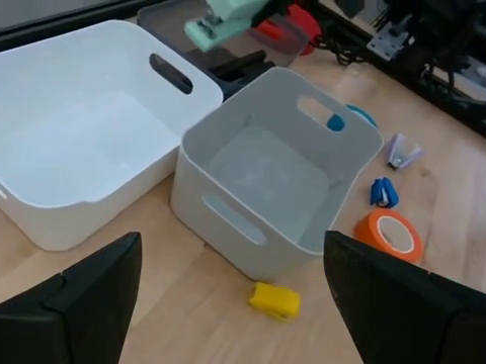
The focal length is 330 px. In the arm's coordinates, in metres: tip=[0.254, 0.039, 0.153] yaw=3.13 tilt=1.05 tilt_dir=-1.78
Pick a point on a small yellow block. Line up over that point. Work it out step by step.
Small yellow block: pixel (274, 299)
Going straight down, the gripper lands at: (141, 347)
Offset right in the picture: about 0.099 m
Offset up in the picture: about 0.037 m
Picture right, in the arm's axes = (cos(yaw), sin(yaw)) = (cos(3.13), sin(3.13)) = (-1.000, 0.012)
Picture up, in the arm's axes = (-sin(yaw), cos(yaw)) = (-0.012, -1.000)
Move = offset right * picture right + offset up * picture up = 0.099 * (-1.000, 0.012) + 0.037 * (-0.012, -1.000) = (-0.099, -0.036) m
Target = tip + move = (0.254, 0.039) + (-0.099, -0.036) = (0.155, 0.003) m
Distance to move = sqrt((-0.099)^2 + (-0.036)^2) = 0.105 m
Lined up before moving (within 0.02 m)? 0.105 >= 0.02, so no
